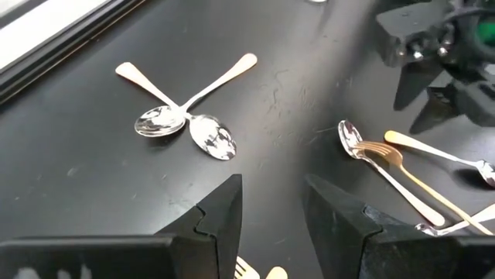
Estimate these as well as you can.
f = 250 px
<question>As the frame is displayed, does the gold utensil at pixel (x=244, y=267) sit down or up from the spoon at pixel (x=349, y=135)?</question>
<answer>Down</answer>
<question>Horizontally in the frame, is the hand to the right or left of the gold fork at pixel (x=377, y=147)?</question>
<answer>Left</answer>
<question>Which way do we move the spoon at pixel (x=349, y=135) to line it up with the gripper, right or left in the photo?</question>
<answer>Left</answer>
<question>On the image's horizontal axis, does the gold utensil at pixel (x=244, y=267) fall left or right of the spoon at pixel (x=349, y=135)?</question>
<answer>Left</answer>
